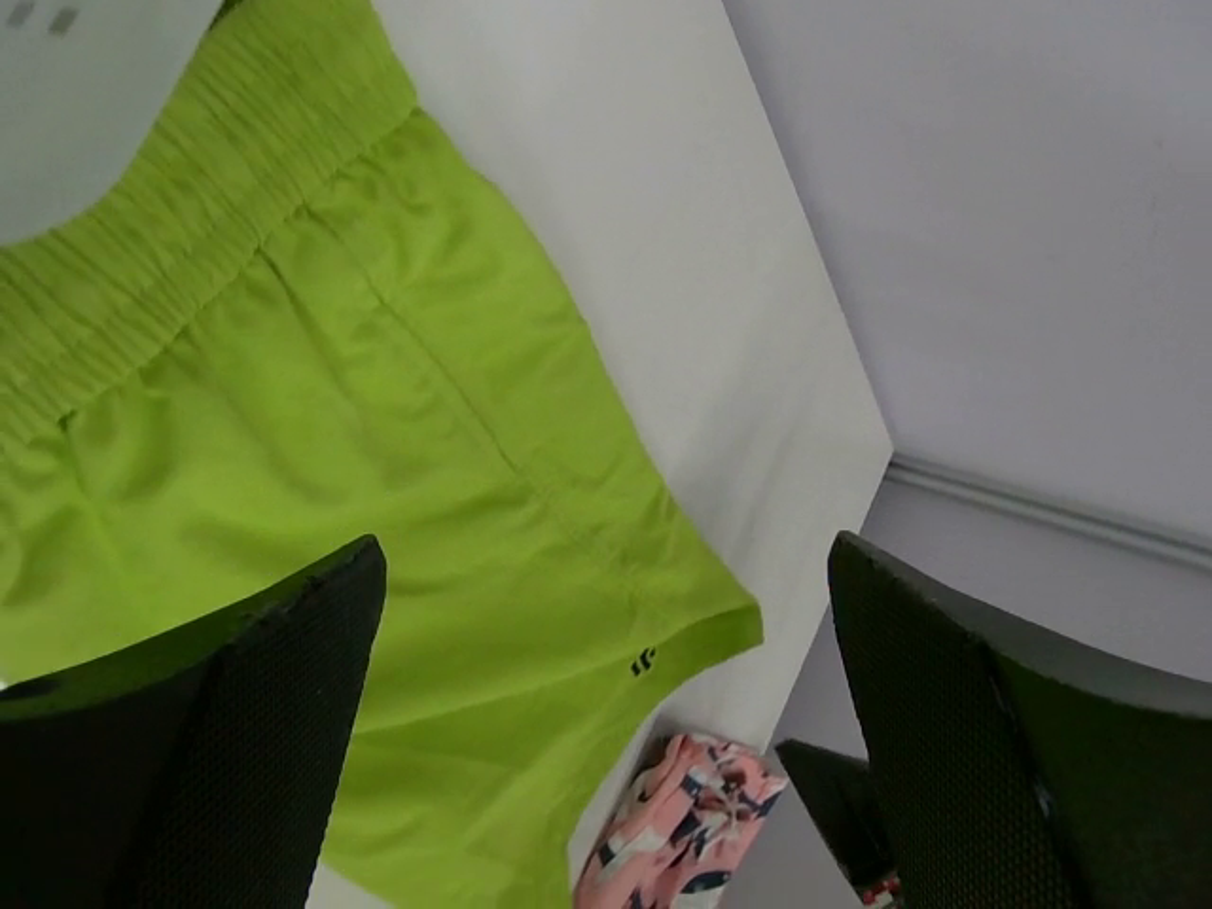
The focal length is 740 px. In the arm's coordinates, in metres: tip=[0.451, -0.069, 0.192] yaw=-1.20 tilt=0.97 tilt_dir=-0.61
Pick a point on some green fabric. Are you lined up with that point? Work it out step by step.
Green fabric: pixel (305, 341)
Going straight down, the gripper lands at: (239, 387)
Offset right in the image ≈ 0.024 m
Offset up in the image ≈ 0.011 m
Image right, in the arm's axes = (cos(yaw), sin(yaw)) = (cos(-1.20), sin(-1.20)) = (0.362, -0.932)
Image up, in the arm's axes = (-sin(yaw), cos(yaw)) = (0.932, 0.362)
Move = offset right × image right + offset up × image up = 0.024 × (0.362, -0.932) + 0.011 × (0.932, 0.362) = (0.019, -0.018) m
Goal = tip + move = (0.451, -0.069) + (0.019, -0.018) = (0.470, -0.087) m
Distance to move = √(0.019² + (-0.018)²) = 0.026 m
Lined up (within 0.02 m)? 0.026 ≥ 0.02, so no
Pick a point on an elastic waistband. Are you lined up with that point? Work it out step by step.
Elastic waistband: pixel (292, 86)
Going straight down, the gripper lands at: (239, 387)
Offset right in the image ≈ 0.035 m
Offset up in the image ≈ 0.089 m
Image right, in the arm's axes = (cos(yaw), sin(yaw)) = (cos(-1.20), sin(-1.20)) = (0.362, -0.932)
Image up, in the arm's axes = (-sin(yaw), cos(yaw)) = (0.932, 0.362)
Move = offset right × image right + offset up × image up = 0.035 × (0.362, -0.932) + 0.089 × (0.932, 0.362) = (0.096, 0.000) m
Goal = tip + move = (0.451, -0.069) + (0.096, 0.000) = (0.547, -0.069) m
Distance to move = √(0.096² + 0.000²) = 0.096 m
Lined up (within 0.02 m)? 0.096 ≥ 0.02, so no
